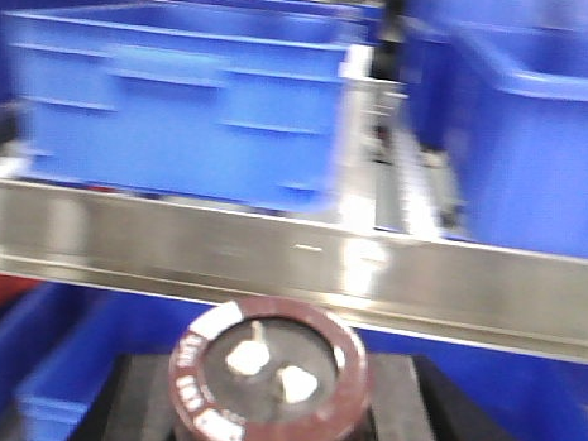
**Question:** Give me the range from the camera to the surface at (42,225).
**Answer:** 56.1 cm.

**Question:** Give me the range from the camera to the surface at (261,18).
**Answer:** 90.1 cm.

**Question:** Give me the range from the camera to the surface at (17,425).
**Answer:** 111.2 cm.

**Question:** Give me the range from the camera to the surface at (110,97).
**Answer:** 58.0 cm.

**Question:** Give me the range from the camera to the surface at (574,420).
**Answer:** 100.2 cm.

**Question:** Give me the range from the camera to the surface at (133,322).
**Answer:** 122.8 cm.

